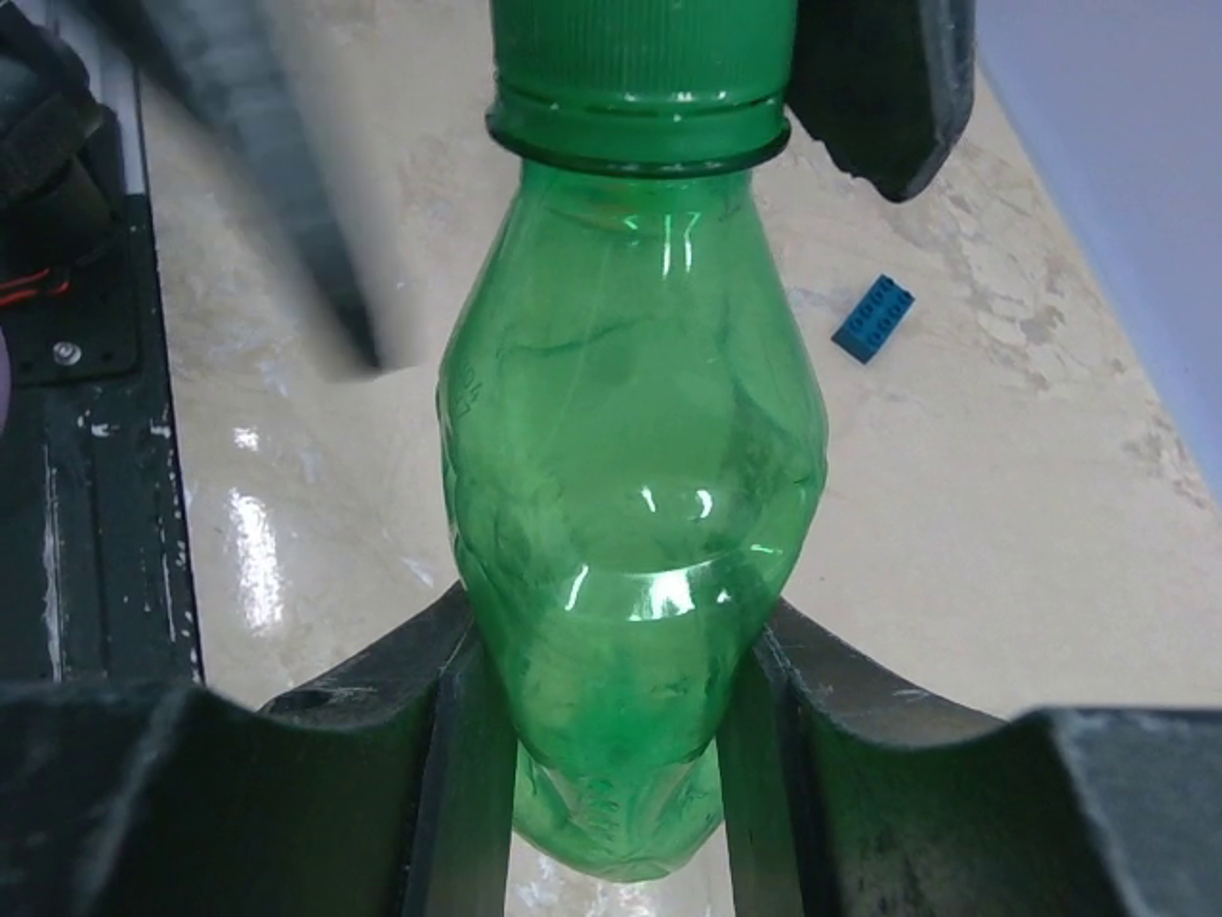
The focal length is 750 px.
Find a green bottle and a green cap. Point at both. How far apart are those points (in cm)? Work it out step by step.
Green bottle: pixel (631, 405), depth ≈ 8.4 cm
Green cap: pixel (638, 86), depth ≈ 6.8 cm
Difference in the image plane ≈ 2.8 cm
Depth difference = 8.4 − 6.8 = 1.6 cm
Distance = √(difference in the image plane² + depth difference²) = √(2.8² + 1.6²) = 3.2 cm
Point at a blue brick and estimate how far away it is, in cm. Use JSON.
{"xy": [884, 306], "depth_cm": 54.5}
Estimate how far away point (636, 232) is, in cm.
7.8
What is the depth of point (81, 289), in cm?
44.5
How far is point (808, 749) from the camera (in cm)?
7.3
